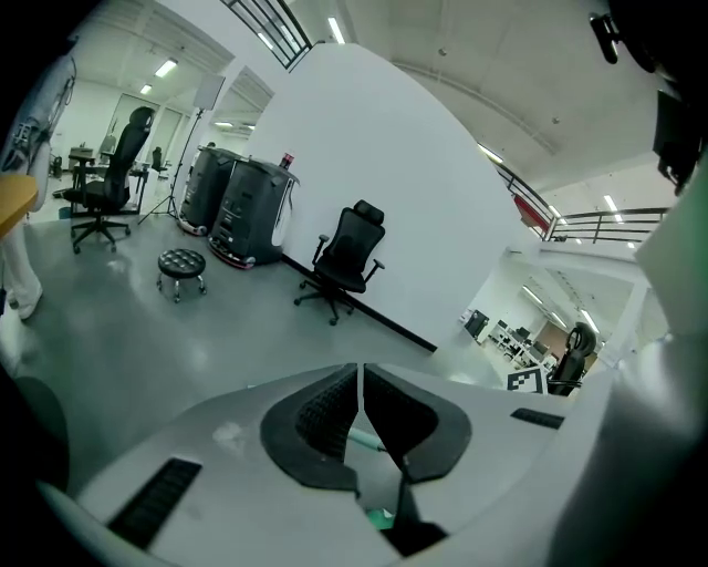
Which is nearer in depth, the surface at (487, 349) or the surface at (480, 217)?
the surface at (480, 217)

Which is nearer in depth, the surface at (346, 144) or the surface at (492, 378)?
the surface at (346, 144)

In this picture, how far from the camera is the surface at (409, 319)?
approx. 1.94 metres

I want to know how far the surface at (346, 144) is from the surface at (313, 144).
approx. 0.42 metres

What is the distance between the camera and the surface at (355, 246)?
approx. 1.76 metres

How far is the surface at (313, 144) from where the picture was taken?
approx. 1.65 metres

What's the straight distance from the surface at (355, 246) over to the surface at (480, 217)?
approx. 1.43 metres

